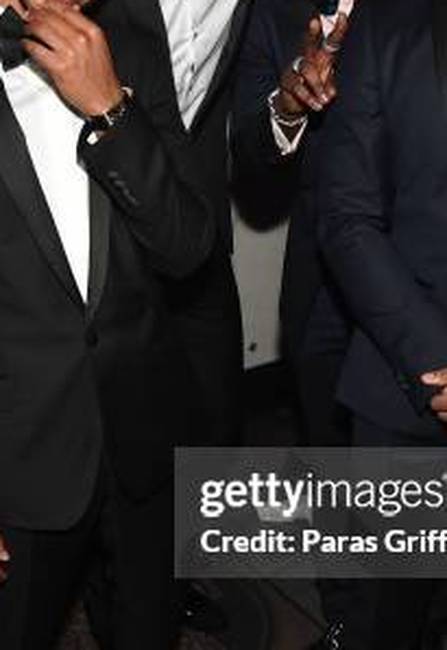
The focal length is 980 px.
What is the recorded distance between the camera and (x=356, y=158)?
75.1 inches

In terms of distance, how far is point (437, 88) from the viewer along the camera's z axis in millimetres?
1759

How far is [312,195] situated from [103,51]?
926 millimetres

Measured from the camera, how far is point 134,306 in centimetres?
181

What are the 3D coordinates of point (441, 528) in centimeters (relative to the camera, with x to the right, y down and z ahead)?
(48, 45, 216)

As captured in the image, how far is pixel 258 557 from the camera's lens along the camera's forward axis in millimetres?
3171

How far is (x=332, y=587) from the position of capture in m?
2.59

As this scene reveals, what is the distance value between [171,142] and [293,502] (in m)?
1.78

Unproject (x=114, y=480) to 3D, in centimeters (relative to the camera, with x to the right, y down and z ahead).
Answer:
(-21, 30, 193)

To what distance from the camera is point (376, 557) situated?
2043mm

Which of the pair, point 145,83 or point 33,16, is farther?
point 145,83

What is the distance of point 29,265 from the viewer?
5.49ft

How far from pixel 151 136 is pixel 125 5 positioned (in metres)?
0.71

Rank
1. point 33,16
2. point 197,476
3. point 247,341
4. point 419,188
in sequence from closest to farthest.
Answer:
point 33,16 → point 419,188 → point 197,476 → point 247,341

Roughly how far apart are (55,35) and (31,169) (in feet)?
0.73

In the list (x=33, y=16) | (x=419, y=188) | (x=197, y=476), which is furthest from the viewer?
(x=197, y=476)

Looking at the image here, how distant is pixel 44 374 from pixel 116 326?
153 millimetres

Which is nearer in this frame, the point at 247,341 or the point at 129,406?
the point at 129,406

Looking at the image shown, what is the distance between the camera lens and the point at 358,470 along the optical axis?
83.0 inches

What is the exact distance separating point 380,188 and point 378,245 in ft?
0.41

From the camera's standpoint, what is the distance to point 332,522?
293 cm

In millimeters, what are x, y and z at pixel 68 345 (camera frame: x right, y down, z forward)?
(-273, 36, 1747)
